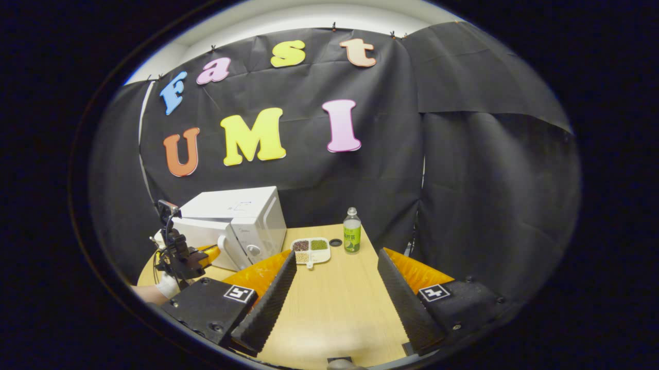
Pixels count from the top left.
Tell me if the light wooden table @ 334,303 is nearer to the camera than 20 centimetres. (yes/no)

No

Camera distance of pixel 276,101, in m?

Maybe 0.711 metres.

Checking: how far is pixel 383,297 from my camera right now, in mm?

Approximately 366 millimetres.

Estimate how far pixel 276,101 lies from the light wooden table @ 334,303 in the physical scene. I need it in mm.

Around 1009 millimetres, point to point.

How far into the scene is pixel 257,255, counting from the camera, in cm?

Around 46.5 centimetres.

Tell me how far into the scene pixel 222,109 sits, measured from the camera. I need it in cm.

I'd say 65.1 centimetres.

